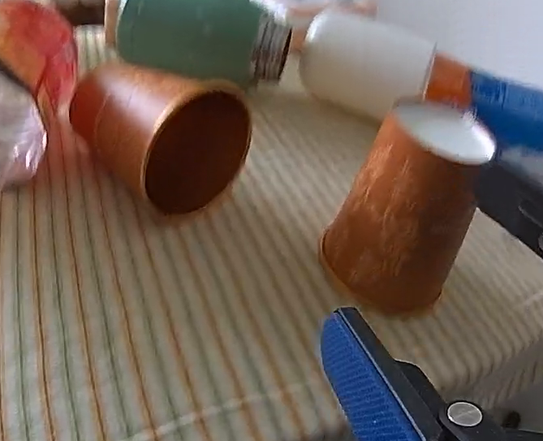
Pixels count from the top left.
Query: Would the spot at pixel x=270, y=415 be farther from the viewpoint than the spot at pixel x=362, y=325? Answer in JSON.
Result: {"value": true}
Query: Checking: how far is the spot at pixel x=217, y=353 from my camera right now in m? Answer in JSON.
Result: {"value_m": 0.199}
Query: Need depth of the spot at pixel x=221, y=145 from the camera. [m] Answer in JSON.
Result: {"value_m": 0.269}
Query: The spot at pixel x=377, y=222 — depth in m? Answer in JSON.
Result: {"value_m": 0.218}
Query: In this photo, does the spot at pixel x=159, y=334 lie less than 0.13 meters from the point the shot was taken from? Answer in JSON.
Result: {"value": false}
